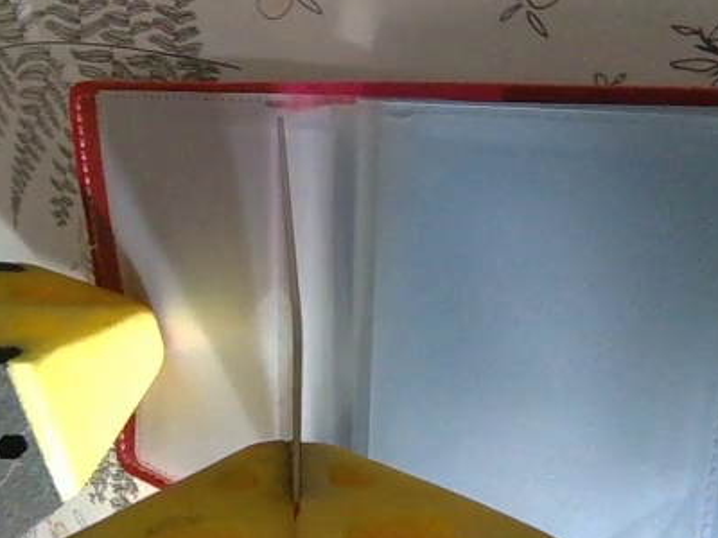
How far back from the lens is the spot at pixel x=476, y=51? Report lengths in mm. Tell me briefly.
Approximately 115 mm.
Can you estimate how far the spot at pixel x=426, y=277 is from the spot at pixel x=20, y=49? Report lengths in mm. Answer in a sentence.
It's about 133 mm.
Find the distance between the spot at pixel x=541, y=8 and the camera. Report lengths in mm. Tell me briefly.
108 mm, roughly.
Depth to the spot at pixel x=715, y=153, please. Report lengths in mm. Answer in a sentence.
I'd estimate 95 mm.
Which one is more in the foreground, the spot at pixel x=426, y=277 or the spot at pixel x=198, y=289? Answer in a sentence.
Pretty sure it's the spot at pixel x=426, y=277.
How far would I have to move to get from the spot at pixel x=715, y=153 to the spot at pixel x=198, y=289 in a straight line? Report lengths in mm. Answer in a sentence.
My estimate is 106 mm.
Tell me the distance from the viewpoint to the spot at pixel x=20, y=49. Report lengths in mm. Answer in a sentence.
Its depth is about 179 mm.
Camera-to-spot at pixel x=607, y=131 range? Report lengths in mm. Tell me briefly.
About 101 mm.
